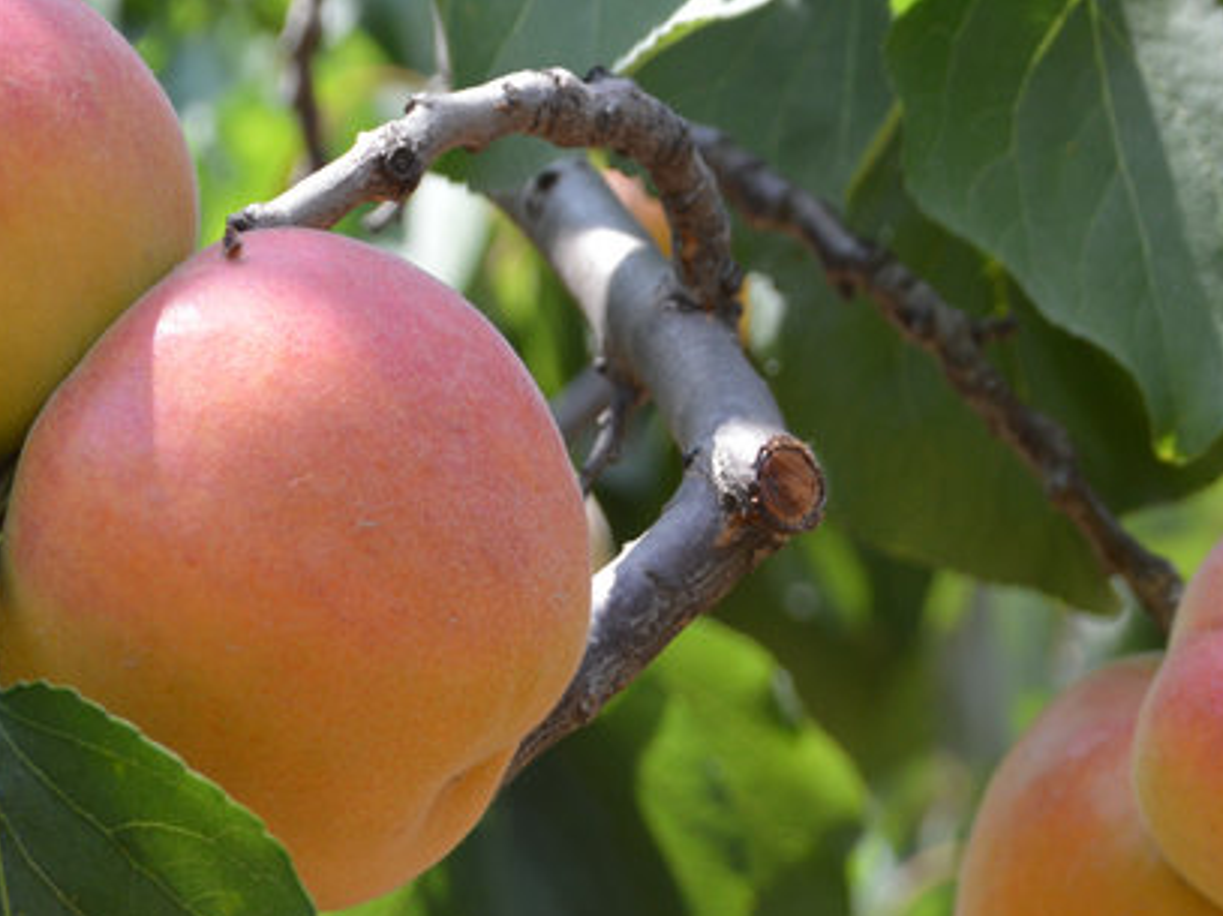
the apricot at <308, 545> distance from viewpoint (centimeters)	29.4
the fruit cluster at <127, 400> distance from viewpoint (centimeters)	29.9
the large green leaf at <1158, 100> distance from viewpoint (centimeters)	40.4
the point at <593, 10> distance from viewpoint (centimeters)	39.2
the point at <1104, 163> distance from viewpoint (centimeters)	40.2
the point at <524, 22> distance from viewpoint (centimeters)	39.3
